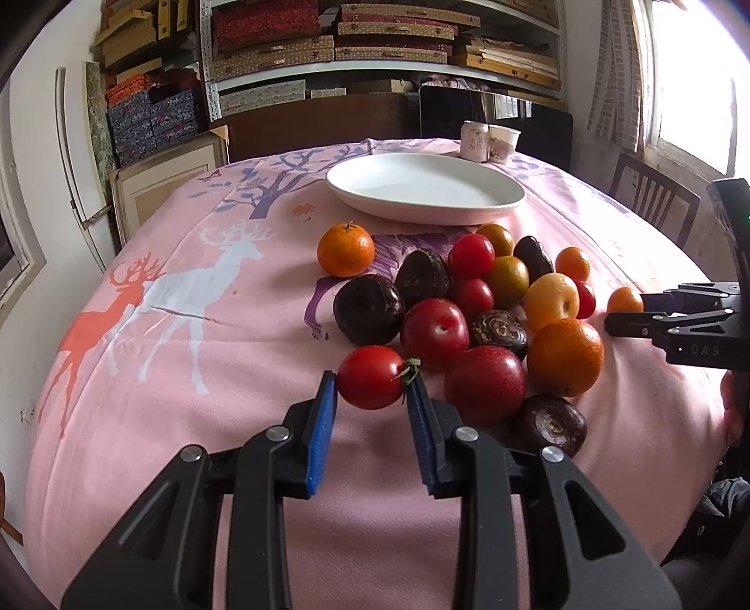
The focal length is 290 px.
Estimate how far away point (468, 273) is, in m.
0.186
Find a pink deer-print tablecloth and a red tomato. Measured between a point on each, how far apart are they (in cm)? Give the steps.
Pink deer-print tablecloth: pixel (187, 375), depth ~ 15.5 cm
Red tomato: pixel (371, 377), depth ~ 11.2 cm
Offset in the image plane ~ 11.9 cm
Depth offset = 15.5 - 11.2 = 4.3 cm
Straight-line distance = sqrt(offset in the image plane**2 + depth offset**2) = sqrt(11.9**2 + 4.3**2) = 12.7 cm
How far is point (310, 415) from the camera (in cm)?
9.0
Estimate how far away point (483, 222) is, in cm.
27.2
